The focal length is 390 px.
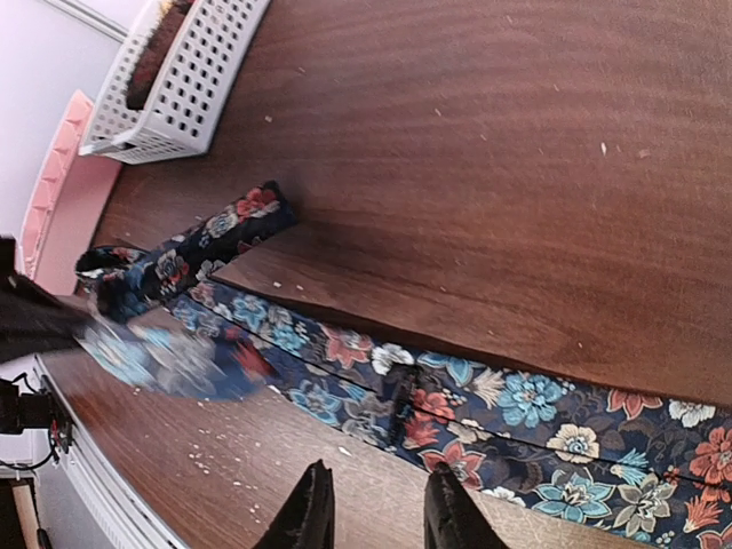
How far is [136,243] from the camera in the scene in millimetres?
400

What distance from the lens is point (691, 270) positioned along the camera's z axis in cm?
14.7

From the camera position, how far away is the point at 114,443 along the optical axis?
371mm

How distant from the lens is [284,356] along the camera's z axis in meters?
0.251

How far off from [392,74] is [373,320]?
17.5 cm

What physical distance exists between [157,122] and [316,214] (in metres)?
0.182

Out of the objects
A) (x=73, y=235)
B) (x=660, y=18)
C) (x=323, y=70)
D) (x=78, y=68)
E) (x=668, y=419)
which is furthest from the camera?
(x=78, y=68)

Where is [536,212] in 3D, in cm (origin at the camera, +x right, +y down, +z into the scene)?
(8.8, -3.2, 19.3)

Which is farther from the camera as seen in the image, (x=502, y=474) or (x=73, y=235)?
(x=73, y=235)

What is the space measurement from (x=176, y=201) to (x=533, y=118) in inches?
13.46

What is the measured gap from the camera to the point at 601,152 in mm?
180

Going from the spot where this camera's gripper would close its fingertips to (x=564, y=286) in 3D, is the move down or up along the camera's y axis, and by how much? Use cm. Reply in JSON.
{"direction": "up", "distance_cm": 4.7}

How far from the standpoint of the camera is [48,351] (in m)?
0.145

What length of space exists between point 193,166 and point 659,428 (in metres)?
0.431

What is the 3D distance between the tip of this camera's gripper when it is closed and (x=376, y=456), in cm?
13.2

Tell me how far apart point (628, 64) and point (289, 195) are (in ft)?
0.824

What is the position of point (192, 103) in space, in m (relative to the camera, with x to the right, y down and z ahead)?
(-0.172, -0.162, 0.322)

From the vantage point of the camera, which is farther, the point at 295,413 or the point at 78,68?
the point at 78,68

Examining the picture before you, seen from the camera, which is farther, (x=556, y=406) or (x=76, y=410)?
(x=76, y=410)

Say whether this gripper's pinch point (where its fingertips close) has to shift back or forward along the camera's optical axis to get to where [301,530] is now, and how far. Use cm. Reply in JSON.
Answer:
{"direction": "back", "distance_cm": 2.9}

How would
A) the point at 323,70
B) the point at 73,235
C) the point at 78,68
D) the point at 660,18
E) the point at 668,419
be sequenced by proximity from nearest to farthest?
the point at 668,419
the point at 660,18
the point at 323,70
the point at 73,235
the point at 78,68

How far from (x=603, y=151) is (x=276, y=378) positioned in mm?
246

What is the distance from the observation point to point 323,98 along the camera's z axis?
0.941 ft

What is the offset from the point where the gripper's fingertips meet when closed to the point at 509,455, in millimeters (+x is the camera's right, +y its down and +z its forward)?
(67, 37, 79)

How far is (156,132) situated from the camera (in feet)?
0.973

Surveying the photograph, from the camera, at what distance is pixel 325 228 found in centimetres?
26.1

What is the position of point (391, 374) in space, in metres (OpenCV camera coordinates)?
(0.010, 0.053, 0.197)
